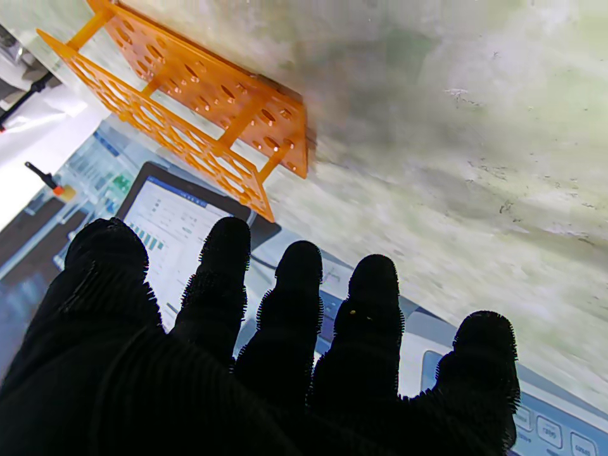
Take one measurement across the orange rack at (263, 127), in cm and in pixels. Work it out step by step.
Physical size ≈ 20.7 cm
Opposite edges: (86, 24), (305, 177)
Size in the image = √((305 - 86)² + (177 - 24)²) = 267 px
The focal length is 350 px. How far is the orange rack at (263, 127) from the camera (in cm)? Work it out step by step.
Depth = focal length · physical size / size in the image = 350 · 20.7 / 267 = 27.1 cm
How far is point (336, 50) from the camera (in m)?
0.158
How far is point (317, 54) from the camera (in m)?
0.169
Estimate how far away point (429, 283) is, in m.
0.326
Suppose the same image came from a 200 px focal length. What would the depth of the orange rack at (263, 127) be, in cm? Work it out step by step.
Depth = focal length · physical size / size in the image = 200 · 20.7 / 267 = 15.5 cm
